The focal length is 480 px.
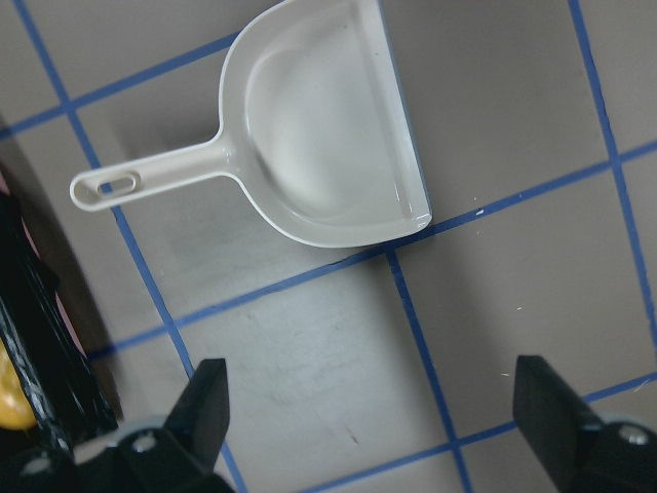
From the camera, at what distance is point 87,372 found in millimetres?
479

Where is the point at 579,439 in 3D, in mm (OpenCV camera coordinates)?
(54, 43, 106)

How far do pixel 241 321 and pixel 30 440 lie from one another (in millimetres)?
236

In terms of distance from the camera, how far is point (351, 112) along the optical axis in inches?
18.04

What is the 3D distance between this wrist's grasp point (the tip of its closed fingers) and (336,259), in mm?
331

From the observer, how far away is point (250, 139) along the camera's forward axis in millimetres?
456

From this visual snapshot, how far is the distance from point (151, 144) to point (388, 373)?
33.5 cm

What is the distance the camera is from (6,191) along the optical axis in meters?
0.46

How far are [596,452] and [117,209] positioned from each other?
1.551 ft

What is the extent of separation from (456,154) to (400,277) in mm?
135

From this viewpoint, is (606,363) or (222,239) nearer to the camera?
(222,239)

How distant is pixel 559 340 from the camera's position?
1.672ft

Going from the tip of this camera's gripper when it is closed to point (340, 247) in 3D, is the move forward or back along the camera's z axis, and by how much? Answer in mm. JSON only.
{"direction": "forward", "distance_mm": 281}

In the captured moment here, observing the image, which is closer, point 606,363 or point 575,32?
point 575,32

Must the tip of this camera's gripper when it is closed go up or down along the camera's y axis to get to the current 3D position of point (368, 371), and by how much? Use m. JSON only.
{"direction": "down", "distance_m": 0.095}

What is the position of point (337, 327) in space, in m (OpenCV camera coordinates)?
(0.000, 0.085, 0.501)

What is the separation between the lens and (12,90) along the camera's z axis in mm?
452

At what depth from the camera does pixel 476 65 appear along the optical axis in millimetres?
456

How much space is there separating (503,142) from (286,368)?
1.045 feet

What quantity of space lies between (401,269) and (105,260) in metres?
0.30

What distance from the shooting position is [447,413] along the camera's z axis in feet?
1.71

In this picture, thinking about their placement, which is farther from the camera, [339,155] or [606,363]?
[606,363]

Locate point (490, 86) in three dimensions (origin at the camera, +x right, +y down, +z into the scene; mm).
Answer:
(147, -152, 460)

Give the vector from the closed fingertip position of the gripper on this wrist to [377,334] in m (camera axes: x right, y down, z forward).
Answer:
(0.031, 0.055, 0.345)

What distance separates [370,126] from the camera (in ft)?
1.51
